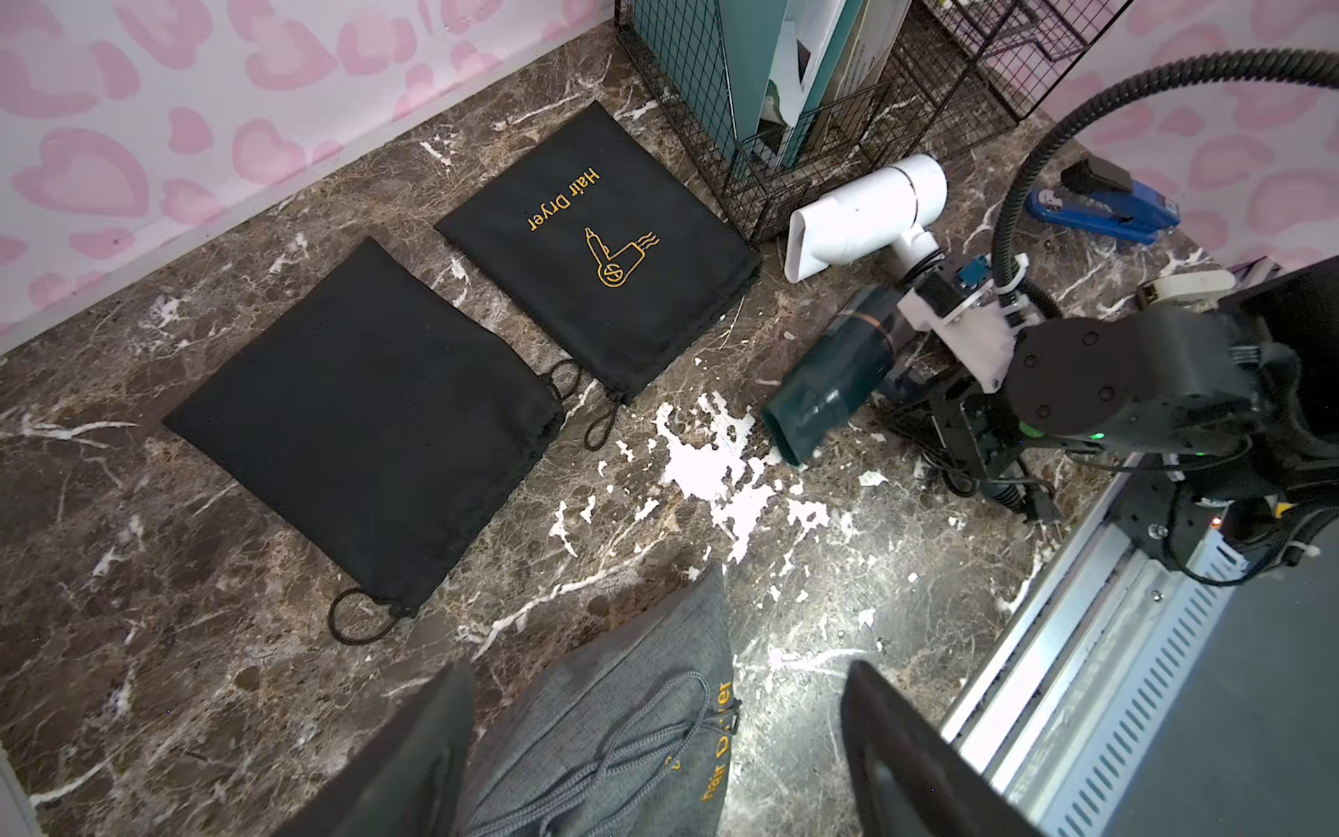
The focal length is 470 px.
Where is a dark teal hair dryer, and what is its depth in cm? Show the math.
Location: (848, 361)
Edges: (810, 349), (868, 396)
Size in pixels = sqrt((868 - 810)^2 + (396 - 349)^2) = 75 px
Actual size ≈ 5.9 cm
Depth = focal length * actual size / size in pixels = 470 * 5.9 / 75 = 37.0 cm
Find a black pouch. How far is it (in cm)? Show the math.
Location: (374, 416)
Edges: (277, 320), (471, 540)
Size in pixels = sqrt((471 - 277)^2 + (540 - 320)^2) = 293 px
Actual size ≈ 24.1 cm
Depth = focal length * actual size / size in pixels = 470 * 24.1 / 293 = 38.7 cm
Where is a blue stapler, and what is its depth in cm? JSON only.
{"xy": [1104, 201], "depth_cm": 50.6}
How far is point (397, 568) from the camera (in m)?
0.35
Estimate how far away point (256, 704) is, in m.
0.33
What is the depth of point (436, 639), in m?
0.35
